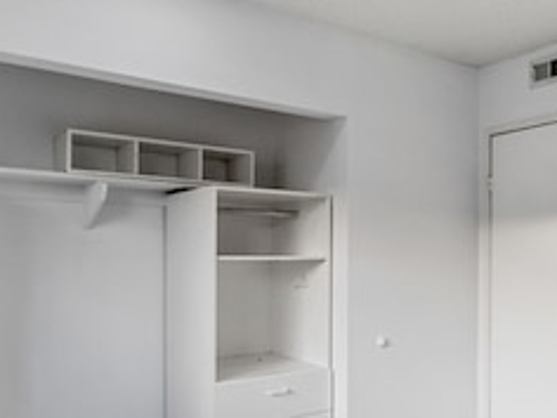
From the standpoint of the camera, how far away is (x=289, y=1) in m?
2.85

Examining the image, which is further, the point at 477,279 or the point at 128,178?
the point at 477,279

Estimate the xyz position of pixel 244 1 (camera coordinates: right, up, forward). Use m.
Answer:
(-0.12, 0.91, 2.88)

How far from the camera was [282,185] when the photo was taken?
12.0 feet

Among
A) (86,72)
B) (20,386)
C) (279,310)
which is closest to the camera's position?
(86,72)

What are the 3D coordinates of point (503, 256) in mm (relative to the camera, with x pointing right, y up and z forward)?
(1289, -269, 3347)

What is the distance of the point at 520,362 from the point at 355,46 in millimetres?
1915

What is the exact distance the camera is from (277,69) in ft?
9.66

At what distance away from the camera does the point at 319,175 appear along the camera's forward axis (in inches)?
131

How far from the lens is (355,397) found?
306cm

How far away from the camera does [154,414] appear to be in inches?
131

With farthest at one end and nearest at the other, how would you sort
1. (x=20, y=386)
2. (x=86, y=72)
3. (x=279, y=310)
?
(x=279, y=310) > (x=20, y=386) > (x=86, y=72)

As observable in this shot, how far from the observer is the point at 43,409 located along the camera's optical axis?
10.1 feet

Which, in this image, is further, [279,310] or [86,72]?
[279,310]

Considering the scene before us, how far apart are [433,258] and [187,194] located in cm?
134

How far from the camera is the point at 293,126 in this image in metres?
3.62

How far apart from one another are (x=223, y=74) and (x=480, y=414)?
2367mm

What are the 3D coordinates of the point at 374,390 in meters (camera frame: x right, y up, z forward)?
(0.51, -0.94, 3.13)

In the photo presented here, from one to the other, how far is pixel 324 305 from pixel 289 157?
93 cm

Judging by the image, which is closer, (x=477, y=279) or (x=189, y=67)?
(x=189, y=67)

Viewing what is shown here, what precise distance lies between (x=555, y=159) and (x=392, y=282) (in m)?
1.07

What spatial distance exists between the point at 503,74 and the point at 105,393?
8.91 feet

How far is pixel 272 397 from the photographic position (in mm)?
2957
